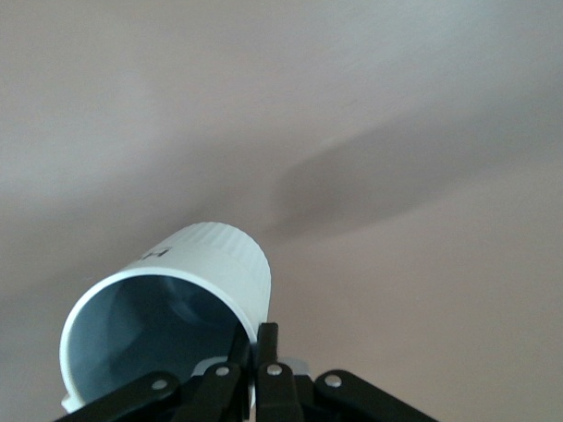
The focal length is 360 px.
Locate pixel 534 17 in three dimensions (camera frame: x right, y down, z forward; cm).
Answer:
(20.0, -15.4, 28.0)

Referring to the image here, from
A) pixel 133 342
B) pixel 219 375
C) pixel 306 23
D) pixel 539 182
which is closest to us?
pixel 219 375

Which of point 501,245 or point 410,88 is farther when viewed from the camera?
point 501,245

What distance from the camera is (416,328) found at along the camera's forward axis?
37.8 centimetres

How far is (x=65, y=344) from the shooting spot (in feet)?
0.46

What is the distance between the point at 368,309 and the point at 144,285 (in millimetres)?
250

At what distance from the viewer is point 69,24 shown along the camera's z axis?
0.31 m

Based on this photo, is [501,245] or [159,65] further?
[501,245]

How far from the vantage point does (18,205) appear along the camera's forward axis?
36.8 centimetres

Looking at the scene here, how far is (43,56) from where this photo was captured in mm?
320

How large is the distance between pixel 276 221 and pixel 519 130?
0.755 ft

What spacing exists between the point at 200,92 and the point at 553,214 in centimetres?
34.3

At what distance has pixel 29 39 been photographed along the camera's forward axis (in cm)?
31.6

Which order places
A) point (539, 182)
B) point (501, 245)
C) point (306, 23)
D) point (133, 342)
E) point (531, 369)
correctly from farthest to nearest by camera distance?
point (531, 369) → point (501, 245) → point (539, 182) → point (306, 23) → point (133, 342)

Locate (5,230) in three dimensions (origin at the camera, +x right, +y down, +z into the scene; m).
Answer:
(-0.295, 0.021, 0.379)

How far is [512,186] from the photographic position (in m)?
0.32

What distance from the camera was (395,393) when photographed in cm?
40.7

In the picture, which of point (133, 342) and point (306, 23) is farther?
point (306, 23)

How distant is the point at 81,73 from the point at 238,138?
153 mm

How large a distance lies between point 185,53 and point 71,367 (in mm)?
262

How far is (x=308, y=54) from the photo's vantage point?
0.30m

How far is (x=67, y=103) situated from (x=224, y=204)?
17.4 centimetres

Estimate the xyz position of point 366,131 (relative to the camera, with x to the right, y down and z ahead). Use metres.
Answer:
(0.076, -0.071, 0.319)
